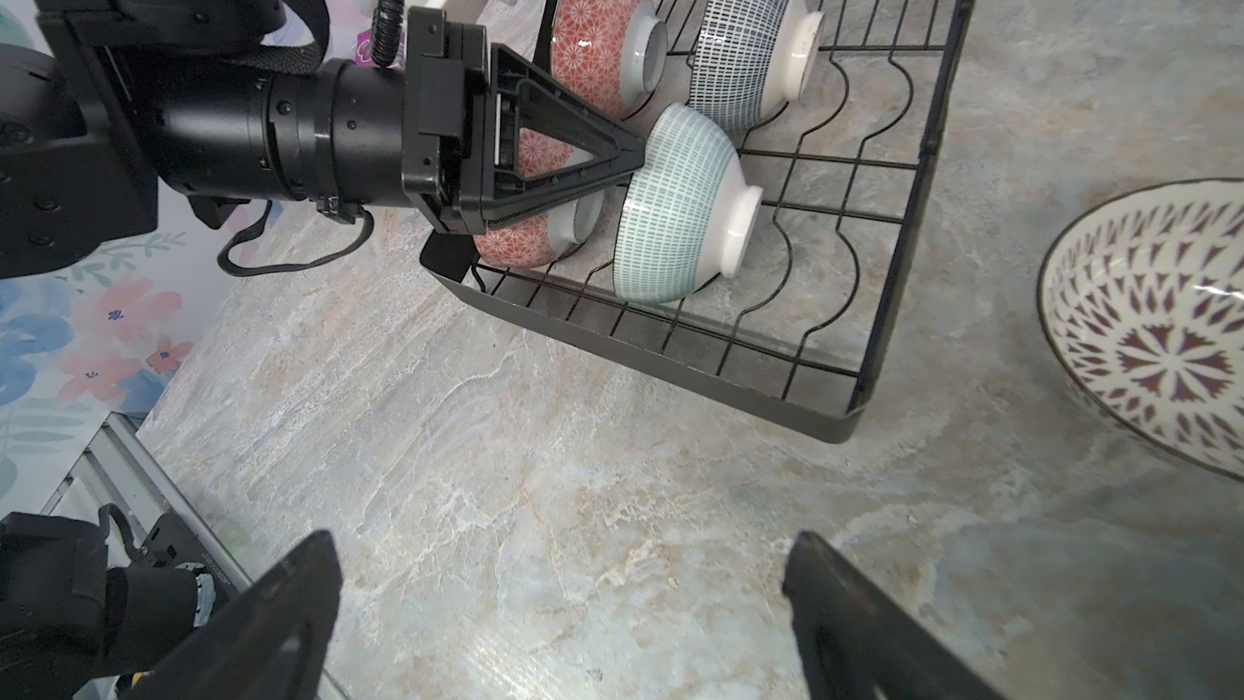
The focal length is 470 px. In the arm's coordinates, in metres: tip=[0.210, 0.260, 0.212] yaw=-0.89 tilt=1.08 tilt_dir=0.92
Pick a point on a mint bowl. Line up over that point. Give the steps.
Mint bowl: at (682, 216)
Spot straight below the gripper: (722, 591)
Error right in the image ≈ 0.019 m, after correcting for the viewing angle (in raw pixels, the point is left of the landing spot)
Error up in the image ≈ 0.154 m
Image right, in the arm's axes = (cos(yaw), sin(yaw)) = (cos(-0.89), sin(-0.89)) = (0.629, -0.777)
Image up, in the arm's axes = (-sin(yaw), cos(yaw)) = (0.777, 0.629)
Move = error right × image right + error up × image up = 0.019 × (0.629, -0.777) + 0.154 × (0.777, 0.629) = (0.132, 0.082) m
Target = tip + move = (0.210, 0.260) + (0.132, 0.082) = (0.342, 0.342) m
Length of the move = √(0.132² + 0.082²) = 0.155 m
Lined up already (within 0.02 m)? 0.155 ≥ 0.02, so no
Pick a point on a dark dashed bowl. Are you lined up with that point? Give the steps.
Dark dashed bowl: at (748, 41)
Spot straight below the gripper: (722, 591)
Error right in the image ≈ 0.073 m
Error up in the image ≈ 0.259 m
Image right, in the arm's axes = (cos(yaw), sin(yaw)) = (cos(-0.89), sin(-0.89)) = (0.629, -0.777)
Image up, in the arm's axes = (-sin(yaw), cos(yaw)) = (0.777, 0.629)
Move = error right × image right + error up × image up = 0.073 × (0.629, -0.777) + 0.259 × (0.777, 0.629) = (0.247, 0.106) m
Target = tip + move = (0.210, 0.260) + (0.247, 0.106) = (0.457, 0.366) m
Length of the move = √(0.247² + 0.106²) = 0.269 m
Lined up (within 0.02 m)? 0.269 ≥ 0.02, so no
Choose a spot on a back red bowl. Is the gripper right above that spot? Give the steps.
Back red bowl: at (602, 33)
Spot straight below the gripper: (722, 591)
Error right in the image ≈ -0.014 m
Error up in the image ≈ 0.309 m
Image right, in the arm's axes = (cos(yaw), sin(yaw)) = (cos(-0.89), sin(-0.89)) = (0.629, -0.777)
Image up, in the arm's axes = (-sin(yaw), cos(yaw)) = (0.777, 0.629)
Move = error right × image right + error up × image up = -0.014 × (0.629, -0.777) + 0.309 × (0.777, 0.629) = (0.231, 0.205) m
Target = tip + move = (0.210, 0.260) + (0.231, 0.205) = (0.441, 0.465) m
Length of the move = √(0.231² + 0.205²) = 0.309 m
Lined up (within 0.02 m)? 0.309 ≥ 0.02, so no
